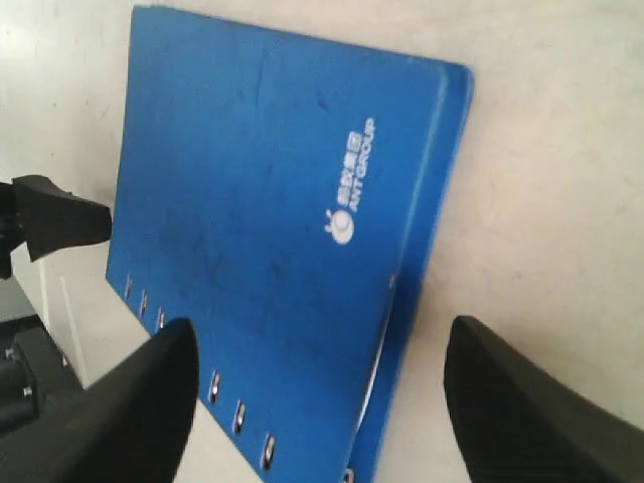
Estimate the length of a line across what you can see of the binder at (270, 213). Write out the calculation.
Real size: about 15.2 cm
Edges: (227, 435), (305, 37)
Size in pixels = sqrt((305 - 227)^2 + (435 - 37)^2) = 406 px
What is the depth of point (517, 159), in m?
0.12
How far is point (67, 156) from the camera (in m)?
0.40
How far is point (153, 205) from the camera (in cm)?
24.2
